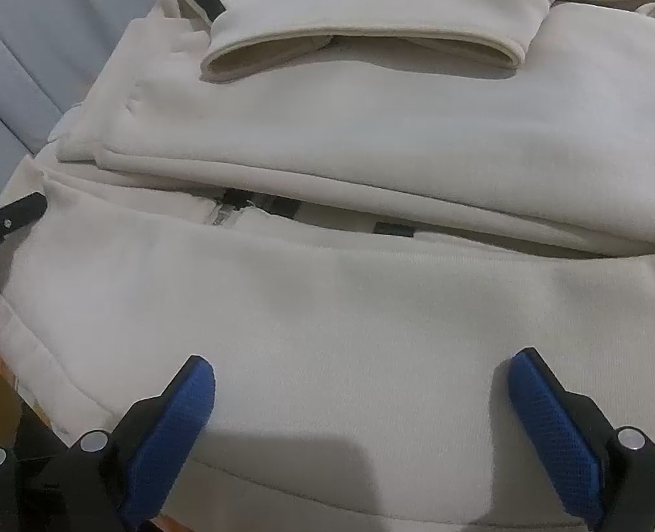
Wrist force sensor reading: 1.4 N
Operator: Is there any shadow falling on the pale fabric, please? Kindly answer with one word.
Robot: Yes
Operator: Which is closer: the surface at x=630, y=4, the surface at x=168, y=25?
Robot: I'd say the surface at x=630, y=4.
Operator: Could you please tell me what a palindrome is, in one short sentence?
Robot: A palindrome is a word or phrase that reads the same forwards and backwards.
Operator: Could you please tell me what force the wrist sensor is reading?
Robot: It reads 1.4 N.
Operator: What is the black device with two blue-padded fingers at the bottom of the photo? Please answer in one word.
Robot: Gripper
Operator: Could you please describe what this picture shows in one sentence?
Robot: Folded cream-coloured fabric items lie in front of a gripper with two black fingers that have blue textured pads.
